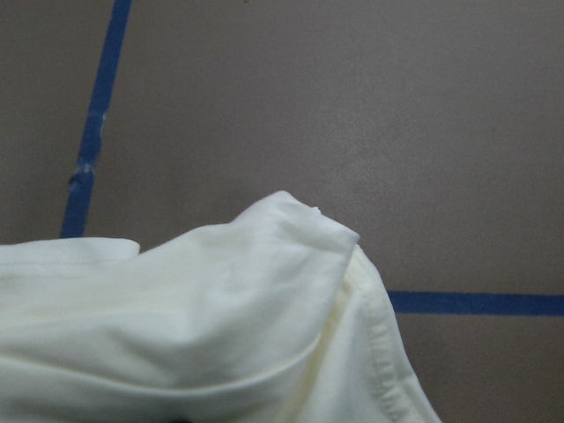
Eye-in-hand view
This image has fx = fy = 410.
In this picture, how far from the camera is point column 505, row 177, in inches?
That's 8.6 in.
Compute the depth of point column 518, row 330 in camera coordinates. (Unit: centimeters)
Looks like 18.4 cm.
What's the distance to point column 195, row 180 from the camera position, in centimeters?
The camera is 20.0 cm from point column 195, row 180.
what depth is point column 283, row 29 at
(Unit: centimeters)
It's about 25.0 cm away.
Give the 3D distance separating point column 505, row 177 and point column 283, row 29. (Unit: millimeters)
That's roughly 154 mm.
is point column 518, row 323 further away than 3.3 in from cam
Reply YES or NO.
YES.
